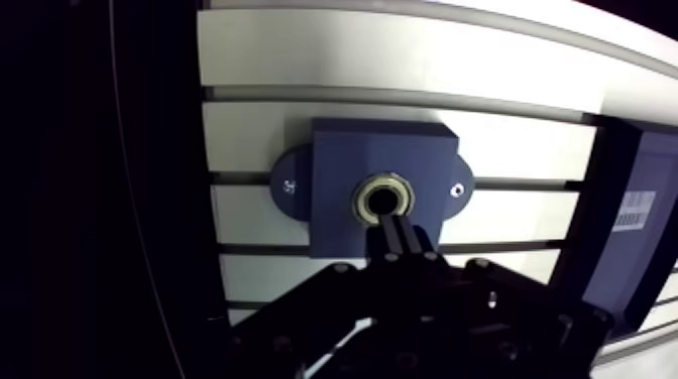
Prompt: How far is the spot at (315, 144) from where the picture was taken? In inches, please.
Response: 7.3 inches

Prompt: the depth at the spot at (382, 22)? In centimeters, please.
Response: 18.4 centimeters

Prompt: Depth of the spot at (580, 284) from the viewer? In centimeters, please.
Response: 24.6 centimeters

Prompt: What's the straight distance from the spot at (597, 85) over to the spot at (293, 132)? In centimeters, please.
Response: 20.0 centimeters

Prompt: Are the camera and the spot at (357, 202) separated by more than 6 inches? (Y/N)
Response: Y

